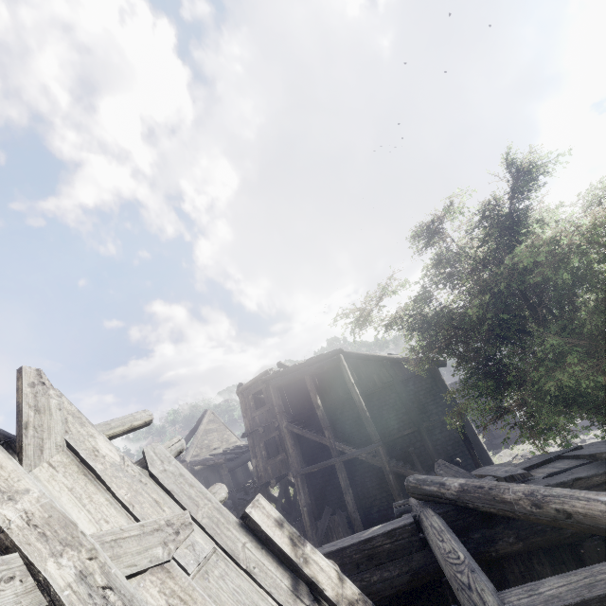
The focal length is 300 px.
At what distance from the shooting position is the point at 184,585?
2.39 m

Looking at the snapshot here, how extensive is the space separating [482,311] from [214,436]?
21401 mm

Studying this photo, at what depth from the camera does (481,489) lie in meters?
4.70

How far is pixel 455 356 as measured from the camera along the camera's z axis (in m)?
12.5

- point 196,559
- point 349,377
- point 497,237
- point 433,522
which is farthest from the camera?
point 349,377

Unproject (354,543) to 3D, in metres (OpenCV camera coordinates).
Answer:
(0.88, 4.11, 5.19)

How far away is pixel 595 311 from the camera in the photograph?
6.73 m

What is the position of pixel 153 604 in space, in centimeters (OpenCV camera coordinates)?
(-107, 215, 216)

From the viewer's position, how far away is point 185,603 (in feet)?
7.48

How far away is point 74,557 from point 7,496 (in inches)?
28.2

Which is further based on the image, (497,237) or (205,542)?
(497,237)

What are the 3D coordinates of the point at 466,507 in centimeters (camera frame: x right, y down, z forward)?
(269, 338, 500)

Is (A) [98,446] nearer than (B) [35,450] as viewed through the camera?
No

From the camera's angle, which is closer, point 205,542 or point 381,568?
point 205,542

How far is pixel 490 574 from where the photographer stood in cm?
487

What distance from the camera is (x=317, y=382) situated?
20.2 metres

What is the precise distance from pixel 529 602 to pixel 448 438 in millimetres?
16454

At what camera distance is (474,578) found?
131 inches

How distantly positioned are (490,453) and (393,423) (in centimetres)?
894

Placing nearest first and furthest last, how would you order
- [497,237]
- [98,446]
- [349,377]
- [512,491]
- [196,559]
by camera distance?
[196,559], [98,446], [512,491], [497,237], [349,377]

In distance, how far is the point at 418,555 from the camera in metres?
4.94

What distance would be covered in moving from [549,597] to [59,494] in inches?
179

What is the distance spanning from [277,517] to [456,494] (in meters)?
3.36
